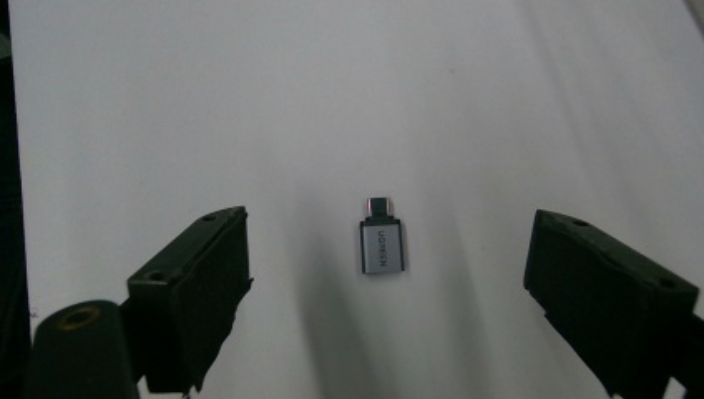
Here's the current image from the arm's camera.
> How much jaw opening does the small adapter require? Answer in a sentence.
I'd say 1.4 centimeters.
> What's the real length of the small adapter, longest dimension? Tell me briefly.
Maybe 2.6 centimeters.
